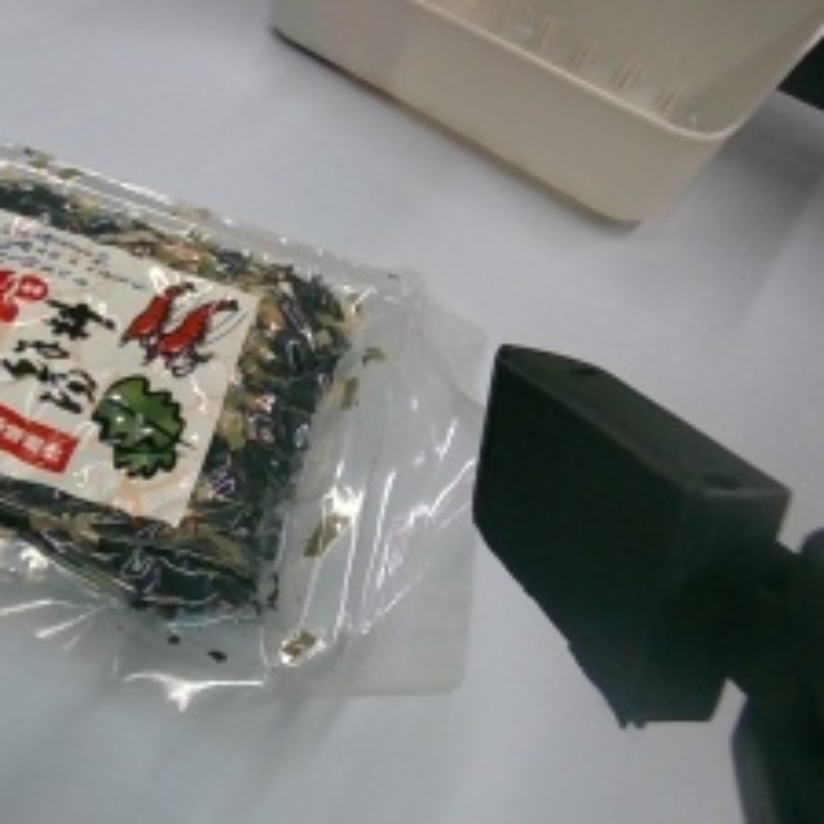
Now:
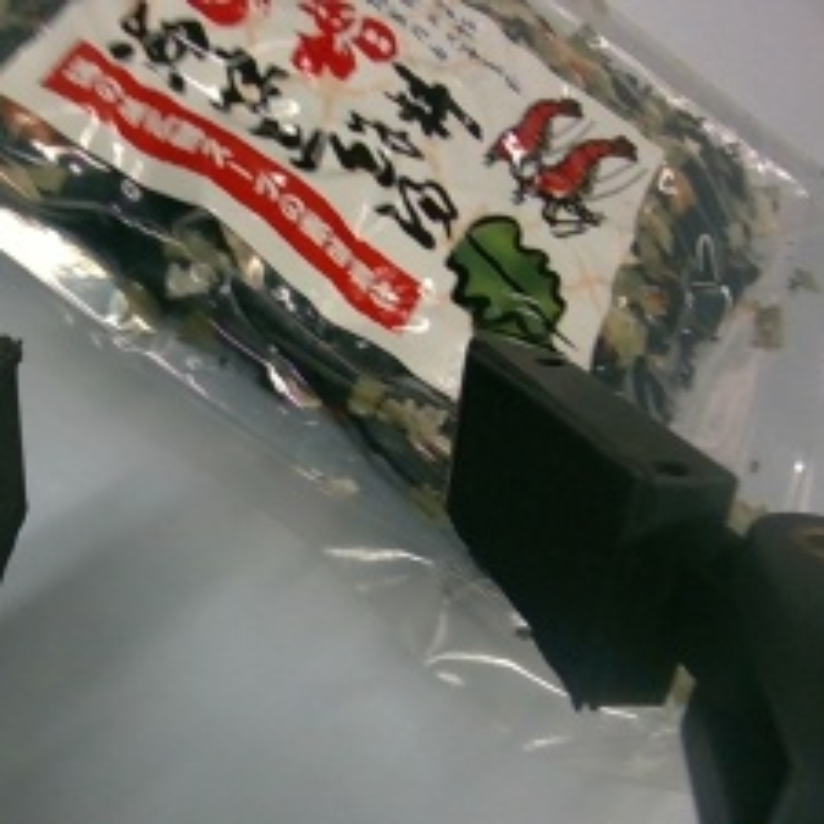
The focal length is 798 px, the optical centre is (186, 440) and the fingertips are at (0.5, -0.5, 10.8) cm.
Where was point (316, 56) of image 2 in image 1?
out of view
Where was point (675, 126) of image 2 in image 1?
[272, 276]
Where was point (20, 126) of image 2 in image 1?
out of view
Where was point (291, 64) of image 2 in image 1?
out of view
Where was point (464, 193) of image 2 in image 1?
[102, 370]
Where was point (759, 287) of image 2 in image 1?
[341, 367]
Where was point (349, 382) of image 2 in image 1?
[24, 514]
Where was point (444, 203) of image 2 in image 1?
[86, 380]
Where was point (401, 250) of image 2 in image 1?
[59, 420]
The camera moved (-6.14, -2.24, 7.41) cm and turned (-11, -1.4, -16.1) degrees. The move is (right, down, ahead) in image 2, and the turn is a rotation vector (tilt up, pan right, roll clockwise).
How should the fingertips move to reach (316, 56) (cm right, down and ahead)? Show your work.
In image 1: out of view, so can't triangulate
Depth by eye ≈ 16.0 cm
Right of the camera = (x − centre x) × depth ÷ focal length = (316 − 186) × 16.0 ÷ 798 = 2.6 cm
Down from the camera = (y − centre y) × depth ÷ focal length = (56 − 440) × 16.0 ÷ 798 = -7.7 cm
From the fingertips = (right, down, depth) − fingertips = (2.6, -7.7, 16.0) − (0.5, -0.5, 10.8) = (2.1, -7.2, 5.2) cm
Between the fingers? no
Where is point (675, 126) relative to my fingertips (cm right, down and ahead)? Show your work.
In image 1: (272, 276)
Lens distortion: small
Corrected for the turn = (272, 276) rotated by (11, 1.4, 16.1) degrees = (364, 145)
Disparity in x = 364 − 675 = -311 px
Pixels from centre = 364 − 186 = 178 px
Depth = (focal length × move right − pixels from centre × move ahead) ÷ disparity = (798 × (-6.14) − 178 × 7.41) ÷ (-311) = (-4899.72 − 1318.98) ÷ (-311) = -6218.7 ÷ (-311) = 20.0 cm
Right of the camera ≈ 12.4 cm
Down from the camera ≈ -8.0 cm
From the fingertips = (right, down, depth) − fingertips = (12.4, -8.0, 20.0) − (0.5, -0.5, 10.8) = (11.9, -7.5, 9.2) cm
Between the fingers? no
